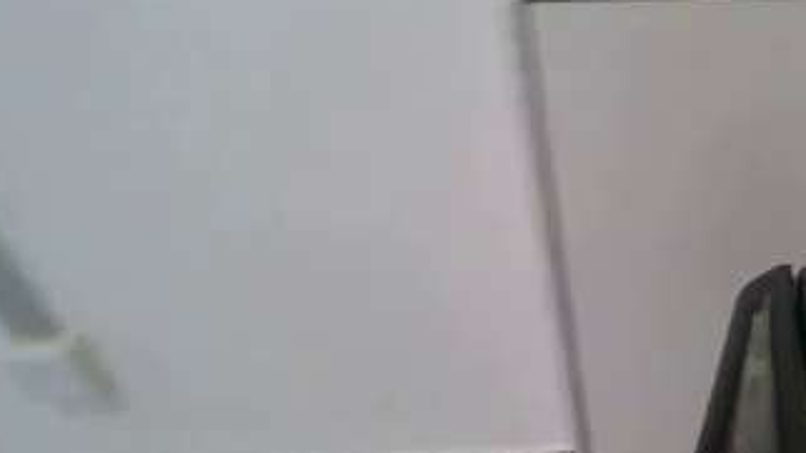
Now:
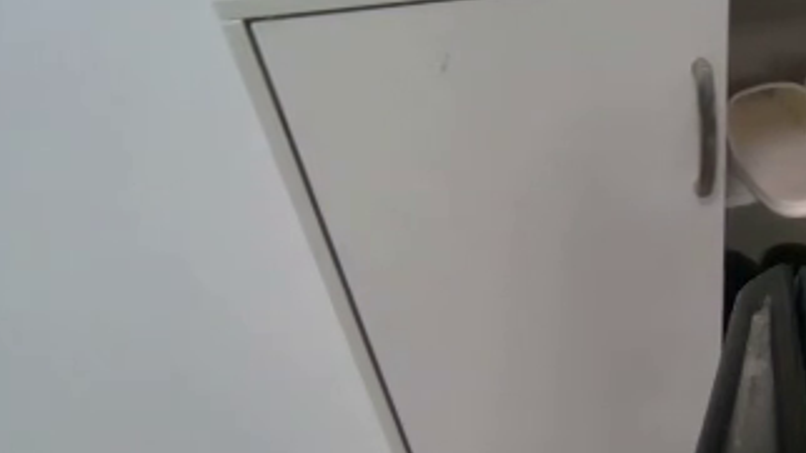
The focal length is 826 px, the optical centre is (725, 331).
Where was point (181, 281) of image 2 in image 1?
[403, 229]
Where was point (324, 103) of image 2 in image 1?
[580, 85]
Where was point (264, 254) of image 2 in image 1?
[478, 214]
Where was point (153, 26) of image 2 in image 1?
out of view
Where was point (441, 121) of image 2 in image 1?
[683, 114]
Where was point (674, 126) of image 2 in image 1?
out of view
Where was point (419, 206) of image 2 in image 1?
[645, 193]
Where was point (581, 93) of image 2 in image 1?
out of view
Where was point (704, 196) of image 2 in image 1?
out of view
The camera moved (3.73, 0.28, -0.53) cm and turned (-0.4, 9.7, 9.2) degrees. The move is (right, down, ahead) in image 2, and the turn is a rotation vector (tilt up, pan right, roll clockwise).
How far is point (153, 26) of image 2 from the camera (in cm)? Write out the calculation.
Same point in image 1: out of view, so can't triangulate
Depth: about 64.9 cm
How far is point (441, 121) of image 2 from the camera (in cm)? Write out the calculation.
Same point in image 1: (683, 114)
Lens distortion: small
Without the rotation = (683, 114) rotated by (0.4, -9.7, -9.2) degrees = (504, 123)
Disparity in x = 504 - 441 = 63 px
Pixels from centre = 504 - 725 = -221 px
Depth = (focal length * move right - pixels from centre * move ahead) / disparity = (826 * 3.73 - (-221) * (-0.53)) / 63 = (3080.98 - 117.13) / 63 = 2963.85 / 63 = 47.0 cm
